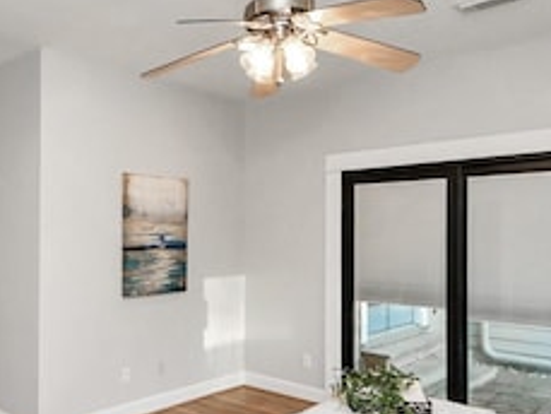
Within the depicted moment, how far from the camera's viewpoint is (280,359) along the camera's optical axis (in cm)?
544

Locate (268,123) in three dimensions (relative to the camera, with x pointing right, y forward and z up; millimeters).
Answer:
(-140, 5520, 762)

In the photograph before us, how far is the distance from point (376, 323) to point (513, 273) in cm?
112

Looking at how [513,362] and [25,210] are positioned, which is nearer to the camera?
[25,210]

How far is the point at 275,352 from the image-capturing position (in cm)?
547

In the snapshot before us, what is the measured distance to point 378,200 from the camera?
5.05m

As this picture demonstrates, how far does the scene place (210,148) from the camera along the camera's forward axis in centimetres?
526

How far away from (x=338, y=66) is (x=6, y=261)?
2.92m

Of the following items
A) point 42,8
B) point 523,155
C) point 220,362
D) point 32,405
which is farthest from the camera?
point 220,362

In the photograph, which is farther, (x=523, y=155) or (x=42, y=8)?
(x=523, y=155)

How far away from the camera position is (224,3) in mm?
3267

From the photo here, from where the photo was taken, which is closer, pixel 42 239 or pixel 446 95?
pixel 42 239

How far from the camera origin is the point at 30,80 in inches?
151

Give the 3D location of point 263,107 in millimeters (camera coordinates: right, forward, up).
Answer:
(-186, 5565, 926)

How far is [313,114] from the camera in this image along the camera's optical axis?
525 centimetres

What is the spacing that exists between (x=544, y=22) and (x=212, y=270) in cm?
304

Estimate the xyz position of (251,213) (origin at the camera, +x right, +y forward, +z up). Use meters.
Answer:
(-0.30, 5.64, -0.06)

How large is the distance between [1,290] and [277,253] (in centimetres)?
250

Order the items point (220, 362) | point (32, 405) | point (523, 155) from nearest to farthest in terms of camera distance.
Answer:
point (32, 405) < point (523, 155) < point (220, 362)

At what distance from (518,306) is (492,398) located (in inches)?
28.2

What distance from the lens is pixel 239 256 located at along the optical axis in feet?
18.5

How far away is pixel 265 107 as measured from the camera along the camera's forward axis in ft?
18.2

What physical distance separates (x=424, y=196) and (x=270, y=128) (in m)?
1.49
